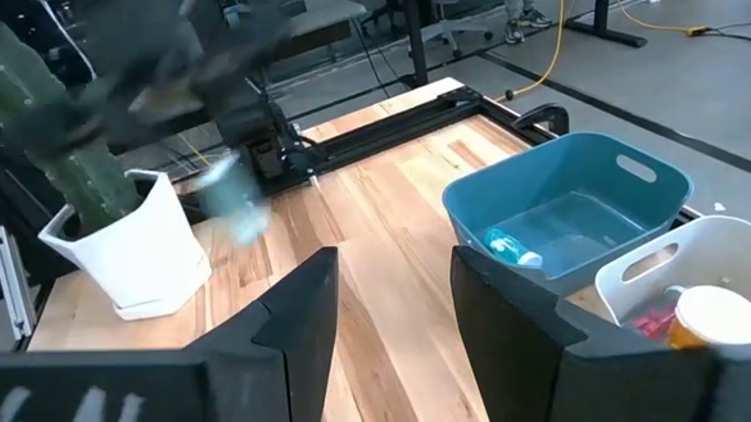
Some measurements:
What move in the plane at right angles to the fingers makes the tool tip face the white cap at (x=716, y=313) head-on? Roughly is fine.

Right by 235mm, down by 124mm

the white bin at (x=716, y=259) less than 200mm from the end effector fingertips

Nope

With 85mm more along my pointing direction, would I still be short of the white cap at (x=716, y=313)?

Yep

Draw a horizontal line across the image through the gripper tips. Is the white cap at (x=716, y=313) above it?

Nope

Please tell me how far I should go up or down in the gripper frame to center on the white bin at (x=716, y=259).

Down by 119mm

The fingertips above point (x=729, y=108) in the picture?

Nope

